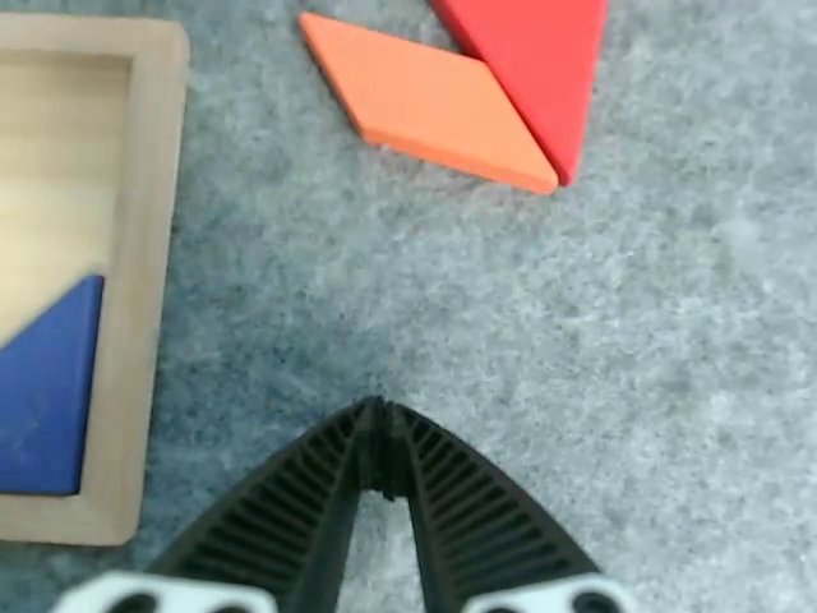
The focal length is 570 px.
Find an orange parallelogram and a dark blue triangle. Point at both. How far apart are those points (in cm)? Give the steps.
Orange parallelogram: at (429, 102), depth: about 13.7 cm
Dark blue triangle: at (46, 363), depth: about 12.5 cm
Difference in the image plane: about 10.3 cm
Depth difference = 13.7 - 12.5 = 1.2 cm
Total distance = sqrt(difference in the image plane^2 + depth difference^2) = sqrt(10.3^2 + 1.2^2) = 10.4 cm
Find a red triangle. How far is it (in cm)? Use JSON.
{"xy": [540, 45], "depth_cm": 14.1}
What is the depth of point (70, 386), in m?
0.12
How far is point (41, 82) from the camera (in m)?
0.14
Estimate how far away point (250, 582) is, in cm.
7.8
